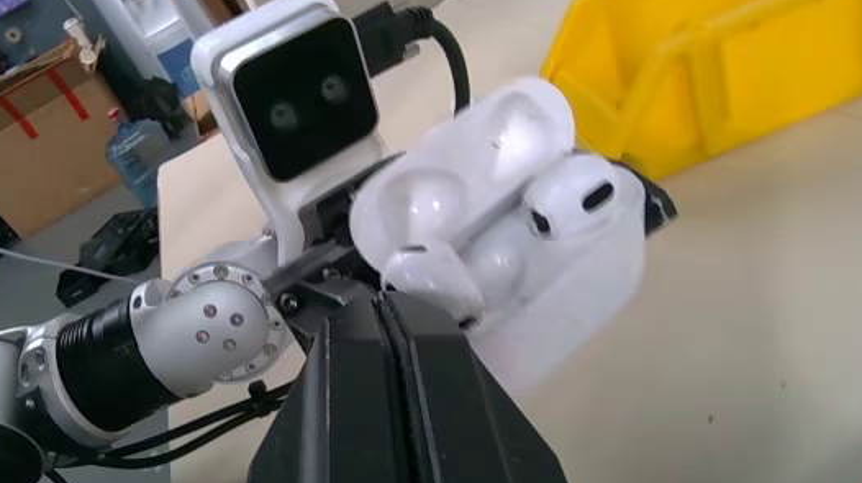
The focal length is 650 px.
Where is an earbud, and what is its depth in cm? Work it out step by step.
Pixel: (571, 200)
Opposite edges: (526, 209), (618, 183)
Size in pixels = sqrt((618 - 526)^2 + (209 - 183)^2) = 96 px
True size: about 1.7 cm
Depth = focal length * true size / size in pixels = 650 * 1.7 / 96 = 11.5 cm
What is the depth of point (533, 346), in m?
0.13
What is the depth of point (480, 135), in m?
0.13
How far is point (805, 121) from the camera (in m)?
0.34
